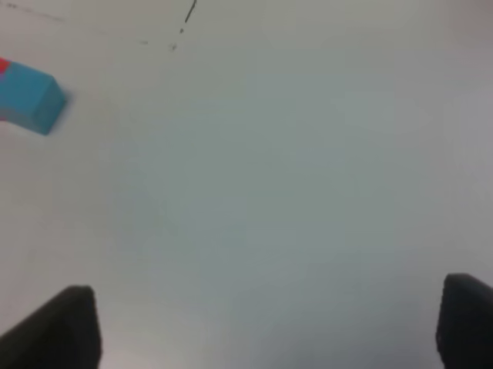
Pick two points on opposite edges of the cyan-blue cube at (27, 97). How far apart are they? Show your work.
True span ≈ 5.1 cm
Opposite edges: (18, 124), (37, 70)
Span in the image = sqrt((37 - 18)^2 + (124 - 70)^2) = 57 px
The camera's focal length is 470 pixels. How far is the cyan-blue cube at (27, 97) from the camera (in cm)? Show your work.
Depth = focal length * true span / span in the image = 470 * 5.1 / 57 = 42.1 cm
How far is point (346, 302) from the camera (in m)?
0.390
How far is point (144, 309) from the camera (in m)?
0.375
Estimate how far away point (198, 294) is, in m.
0.383
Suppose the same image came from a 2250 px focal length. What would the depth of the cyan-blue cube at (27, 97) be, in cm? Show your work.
Depth = focal length * true span / span in the image = 2250 * 5.1 / 57 = 201.3 cm
